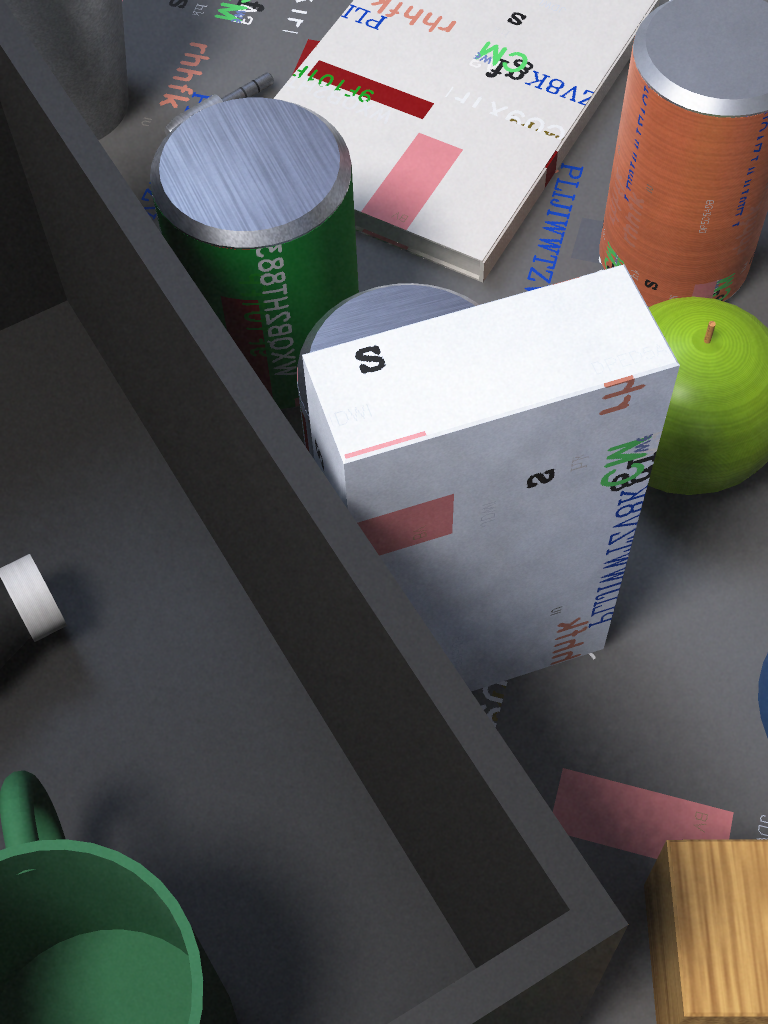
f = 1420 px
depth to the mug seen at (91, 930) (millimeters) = 478
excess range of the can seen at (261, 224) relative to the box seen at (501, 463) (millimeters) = 109
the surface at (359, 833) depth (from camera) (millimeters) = 499
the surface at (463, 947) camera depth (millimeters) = 477
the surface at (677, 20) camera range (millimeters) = 532
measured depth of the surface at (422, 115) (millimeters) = 659
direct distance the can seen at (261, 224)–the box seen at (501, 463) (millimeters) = 159
